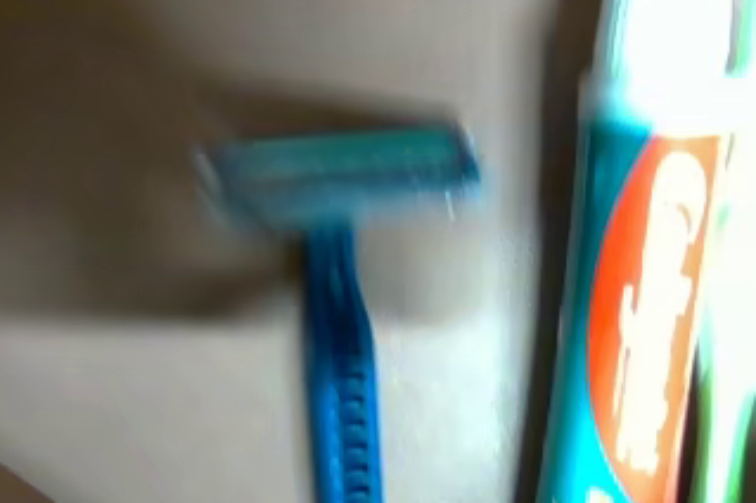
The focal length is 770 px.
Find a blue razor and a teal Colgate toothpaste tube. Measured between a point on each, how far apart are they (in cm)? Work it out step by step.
Blue razor: at (302, 186), depth ≈ 11.4 cm
Teal Colgate toothpaste tube: at (660, 107), depth ≈ 10.5 cm
Gap in the image plane ≈ 5.1 cm
Depth gap = 11.4 − 10.5 = 0.9 cm
Distance = √(gap in the image plane² + depth gap²) = √(5.1² + 0.9²) = 5.2 cm
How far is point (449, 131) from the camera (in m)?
0.12
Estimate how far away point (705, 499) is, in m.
0.13
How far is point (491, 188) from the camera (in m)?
0.12
